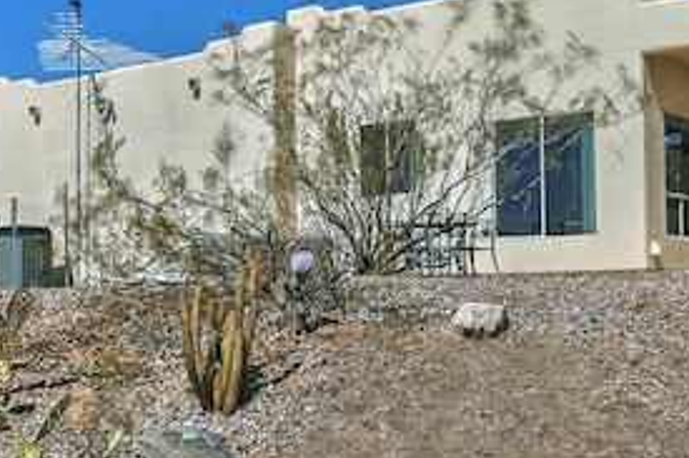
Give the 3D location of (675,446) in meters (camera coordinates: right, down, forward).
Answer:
(1.77, 1.16, 6.58)

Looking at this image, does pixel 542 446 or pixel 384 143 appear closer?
pixel 542 446

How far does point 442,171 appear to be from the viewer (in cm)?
1490

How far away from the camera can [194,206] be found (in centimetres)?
1343

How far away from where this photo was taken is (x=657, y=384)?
755 centimetres

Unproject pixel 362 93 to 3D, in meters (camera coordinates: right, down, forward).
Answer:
(0.23, -1.74, 16.18)

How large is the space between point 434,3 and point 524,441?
401 inches

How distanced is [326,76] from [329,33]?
56cm

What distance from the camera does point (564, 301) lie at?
970cm

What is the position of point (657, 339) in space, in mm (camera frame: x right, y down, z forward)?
(2153, 757, 8489)

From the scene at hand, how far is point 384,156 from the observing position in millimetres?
14315

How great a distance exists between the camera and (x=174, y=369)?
8445mm

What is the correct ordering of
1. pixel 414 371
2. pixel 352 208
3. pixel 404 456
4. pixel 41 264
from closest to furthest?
pixel 404 456
pixel 414 371
pixel 352 208
pixel 41 264

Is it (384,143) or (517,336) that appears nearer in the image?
(517,336)

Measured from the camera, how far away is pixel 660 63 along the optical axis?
48.9 feet

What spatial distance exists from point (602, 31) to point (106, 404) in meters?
9.14

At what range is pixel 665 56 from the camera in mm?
14836

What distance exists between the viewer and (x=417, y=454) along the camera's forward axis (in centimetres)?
668

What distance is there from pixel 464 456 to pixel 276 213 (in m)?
7.58

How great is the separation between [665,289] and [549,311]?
4.28 feet

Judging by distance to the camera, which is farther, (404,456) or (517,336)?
(517,336)

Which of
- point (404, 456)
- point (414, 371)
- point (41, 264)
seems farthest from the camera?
point (41, 264)

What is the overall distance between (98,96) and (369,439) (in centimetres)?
1404
